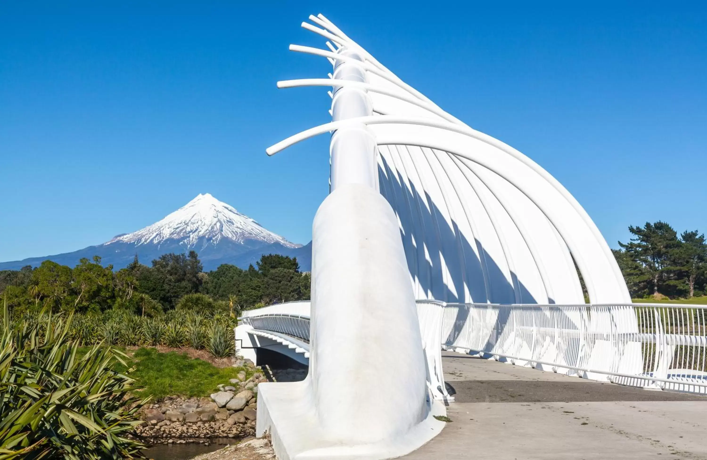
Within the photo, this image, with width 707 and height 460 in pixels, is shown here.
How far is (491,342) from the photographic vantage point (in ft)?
51.1

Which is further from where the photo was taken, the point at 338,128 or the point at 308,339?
the point at 308,339

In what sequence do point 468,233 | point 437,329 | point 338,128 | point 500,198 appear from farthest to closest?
point 468,233 > point 500,198 > point 338,128 > point 437,329

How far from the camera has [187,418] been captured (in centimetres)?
2217

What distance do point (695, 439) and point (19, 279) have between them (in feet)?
246

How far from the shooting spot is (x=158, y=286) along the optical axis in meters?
66.8

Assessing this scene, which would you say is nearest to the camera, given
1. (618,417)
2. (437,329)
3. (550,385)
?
(618,417)

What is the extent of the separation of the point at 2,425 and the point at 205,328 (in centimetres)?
2488

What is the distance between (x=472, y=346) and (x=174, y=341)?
50.4ft

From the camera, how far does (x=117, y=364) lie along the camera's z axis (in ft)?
82.1

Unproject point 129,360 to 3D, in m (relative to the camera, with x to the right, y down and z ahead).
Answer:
(-8.13, 4.72, 23.73)

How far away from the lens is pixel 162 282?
69500 mm

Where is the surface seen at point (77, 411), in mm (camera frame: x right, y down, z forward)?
(-2530, 1662, 6000)

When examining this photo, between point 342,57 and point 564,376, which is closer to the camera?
point 564,376

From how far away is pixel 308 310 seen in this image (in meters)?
17.5

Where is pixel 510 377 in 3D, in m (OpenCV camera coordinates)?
(2.63, 2.47, 10.94)

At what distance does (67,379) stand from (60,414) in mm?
505

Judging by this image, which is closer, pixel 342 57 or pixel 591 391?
pixel 591 391

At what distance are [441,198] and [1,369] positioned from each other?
20931 mm

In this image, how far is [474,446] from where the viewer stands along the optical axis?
216 inches

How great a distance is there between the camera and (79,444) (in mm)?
5770

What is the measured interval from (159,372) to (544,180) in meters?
16.3

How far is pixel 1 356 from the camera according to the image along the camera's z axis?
5625 mm
